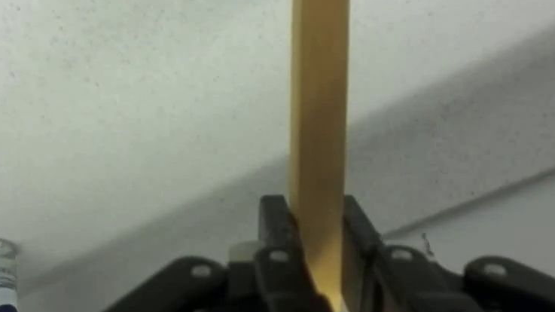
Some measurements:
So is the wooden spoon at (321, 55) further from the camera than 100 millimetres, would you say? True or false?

True

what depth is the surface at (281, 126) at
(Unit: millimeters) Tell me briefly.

About 530 millimetres.

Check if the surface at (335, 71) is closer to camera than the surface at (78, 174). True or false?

True

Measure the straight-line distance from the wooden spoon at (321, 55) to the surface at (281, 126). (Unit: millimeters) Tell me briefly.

Roughly 388 millimetres in a straight line.

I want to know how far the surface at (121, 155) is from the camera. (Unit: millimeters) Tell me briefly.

Looks like 496 millimetres.

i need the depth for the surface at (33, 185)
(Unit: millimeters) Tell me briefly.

Roughly 496 millimetres from the viewpoint.

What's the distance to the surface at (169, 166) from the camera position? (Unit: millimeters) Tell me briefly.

Around 537 millimetres.

